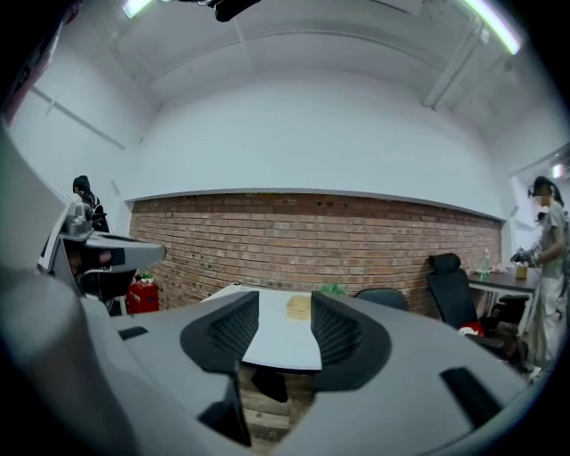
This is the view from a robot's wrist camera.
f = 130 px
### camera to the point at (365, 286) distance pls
Roughly 79.8 cm

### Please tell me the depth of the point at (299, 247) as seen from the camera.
Roughly 89.2 cm

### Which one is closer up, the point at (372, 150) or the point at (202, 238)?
The point at (372, 150)

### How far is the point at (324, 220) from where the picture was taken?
Roughly 89.9 cm

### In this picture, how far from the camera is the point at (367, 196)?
Roughly 81.1 cm

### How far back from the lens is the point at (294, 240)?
Roughly 90.3 cm

